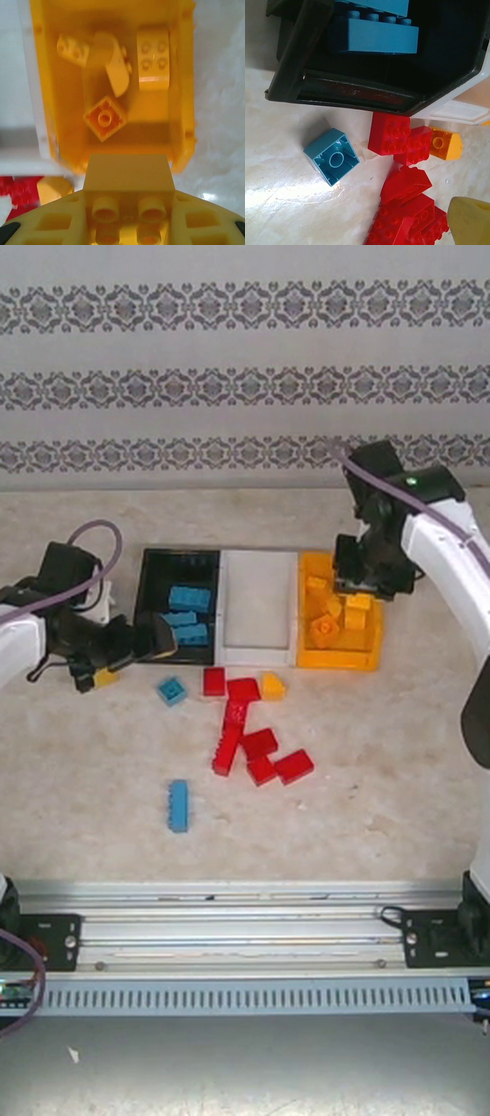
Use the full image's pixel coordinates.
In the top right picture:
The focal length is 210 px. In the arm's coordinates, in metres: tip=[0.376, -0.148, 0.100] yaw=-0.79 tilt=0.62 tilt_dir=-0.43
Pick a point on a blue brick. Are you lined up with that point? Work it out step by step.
Blue brick: at (331, 156)
Going straight down, the gripper lands at: (283, 150)
Error right in the image ~ 0.033 m
Error up in the image ~ -0.007 m
Image right, in the arm's axes = (cos(yaw), sin(yaw)) = (cos(-0.79), sin(-0.79)) = (0.704, -0.710)
Image up, in the arm's axes = (-sin(yaw), cos(yaw)) = (0.710, 0.704)
Move = error right * image right + error up * image up = 0.033 * (0.704, -0.710) + (-0.007) * (0.710, 0.704) = (0.018, -0.028) m
New position = tip + move = (0.376, -0.148) + (0.018, -0.028) = (0.394, -0.176) m
Distance to move = sqrt(0.018**2 + (-0.028)**2) = 0.033 m
Lined up (within 0.02 m)? 0.033 >= 0.02, so no
